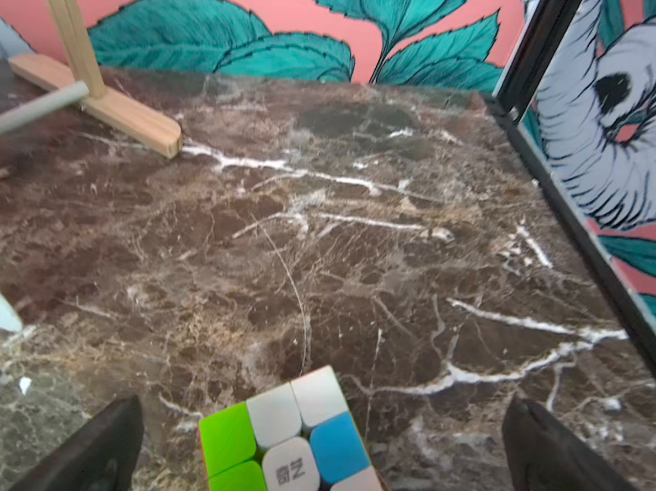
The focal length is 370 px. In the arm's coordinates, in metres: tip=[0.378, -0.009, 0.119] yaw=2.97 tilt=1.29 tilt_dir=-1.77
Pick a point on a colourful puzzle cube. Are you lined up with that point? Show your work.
Colourful puzzle cube: pixel (293, 460)
Going straight down, the gripper lands at: (307, 476)
Error right in the image ≈ -0.006 m
Error up in the image ≈ 0.004 m
Image right, in the arm's axes = (cos(yaw), sin(yaw)) = (cos(2.97), sin(2.97)) = (-0.985, 0.171)
Image up, in the arm's axes = (-sin(yaw), cos(yaw)) = (-0.171, -0.985)
Move = error right × image right + error up × image up = -0.006 × (-0.985, 0.171) + 0.004 × (-0.171, -0.985) = (0.005, -0.005) m
New position = tip + move = (0.378, -0.009) + (0.005, -0.005) = (0.383, -0.014) m
Length of the move = √(0.005² + (-0.005)²) = 0.007 m
Lined up (within 0.02 m)? 0.007 < 0.02, so yes
